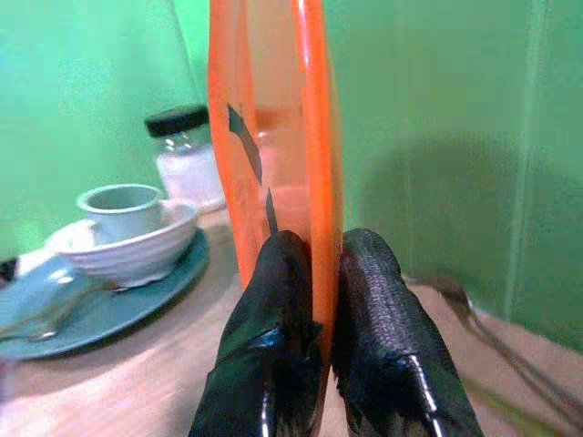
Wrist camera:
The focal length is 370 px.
Estimate the real-world distance between the spot at 545,196 and the spot at 304,284.
roughly 177 mm
how far away is the spot at 339,294 from the spot at 539,240
About 183 mm apart.
Which of the spot at 304,284 or the spot at 545,196 is the shorter distance from the camera?
The spot at 304,284 is nearer.
Tell me whether the spot at 545,104 is closer to the camera than the spot at 495,319. Return a boolean.
True
